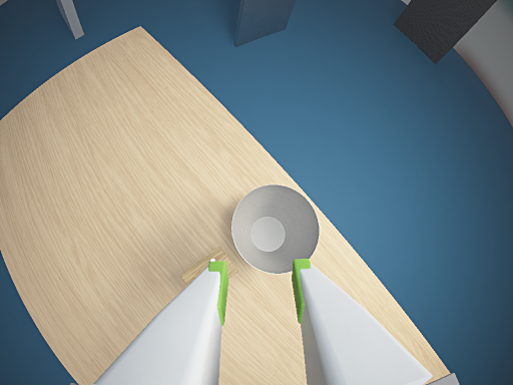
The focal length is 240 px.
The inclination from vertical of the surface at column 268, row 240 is 90 deg.
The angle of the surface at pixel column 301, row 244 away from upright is 32 deg.
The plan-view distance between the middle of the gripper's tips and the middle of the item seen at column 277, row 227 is 9.7 cm.
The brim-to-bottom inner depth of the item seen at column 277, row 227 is 6.2 cm.
